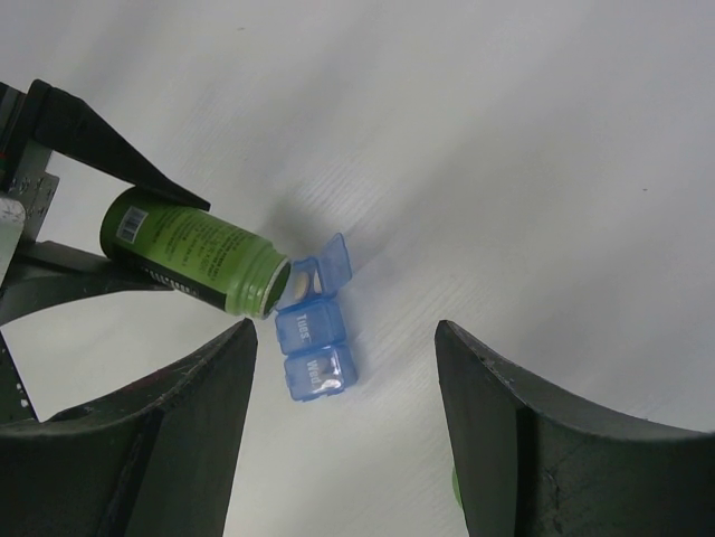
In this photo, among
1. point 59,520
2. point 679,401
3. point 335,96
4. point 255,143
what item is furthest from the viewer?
point 255,143

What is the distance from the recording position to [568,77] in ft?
0.817

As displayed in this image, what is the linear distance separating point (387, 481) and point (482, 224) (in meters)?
0.165

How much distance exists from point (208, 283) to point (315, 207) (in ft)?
0.333

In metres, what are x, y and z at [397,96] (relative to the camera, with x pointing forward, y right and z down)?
(0.291, 0.027, -0.117)

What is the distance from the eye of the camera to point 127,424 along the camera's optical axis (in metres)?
0.068

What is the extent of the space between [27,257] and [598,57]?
0.318m

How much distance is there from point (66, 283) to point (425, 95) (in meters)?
0.233

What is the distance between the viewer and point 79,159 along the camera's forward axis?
0.603ft

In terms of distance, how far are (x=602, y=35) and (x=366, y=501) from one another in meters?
0.306

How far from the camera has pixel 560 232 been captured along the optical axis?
0.792 feet

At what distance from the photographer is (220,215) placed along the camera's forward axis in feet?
1.120

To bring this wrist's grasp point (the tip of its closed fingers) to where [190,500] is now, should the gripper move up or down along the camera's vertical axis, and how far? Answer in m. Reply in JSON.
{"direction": "down", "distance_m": 0.027}

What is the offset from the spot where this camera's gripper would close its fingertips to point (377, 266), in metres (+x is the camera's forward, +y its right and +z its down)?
(0.134, 0.016, -0.024)

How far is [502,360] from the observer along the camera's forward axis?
0.108 meters

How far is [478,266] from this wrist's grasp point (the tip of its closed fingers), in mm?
134

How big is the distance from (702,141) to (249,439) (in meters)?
0.323

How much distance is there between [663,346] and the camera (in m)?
0.216

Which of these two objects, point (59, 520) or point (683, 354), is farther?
point (683, 354)

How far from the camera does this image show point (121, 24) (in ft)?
1.383

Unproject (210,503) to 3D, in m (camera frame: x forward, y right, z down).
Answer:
(0.101, -0.034, 0.054)

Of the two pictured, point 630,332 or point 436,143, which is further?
point 436,143

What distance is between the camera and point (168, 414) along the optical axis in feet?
0.255

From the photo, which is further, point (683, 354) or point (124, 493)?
point (683, 354)

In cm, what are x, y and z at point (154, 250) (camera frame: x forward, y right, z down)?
(23.8, -11.1, -1.2)

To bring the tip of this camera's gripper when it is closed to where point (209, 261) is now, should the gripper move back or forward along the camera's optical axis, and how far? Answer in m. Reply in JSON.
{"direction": "forward", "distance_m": 0.087}

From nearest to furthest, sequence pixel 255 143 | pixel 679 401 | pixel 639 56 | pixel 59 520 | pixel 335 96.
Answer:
pixel 59 520 < pixel 679 401 < pixel 639 56 < pixel 335 96 < pixel 255 143
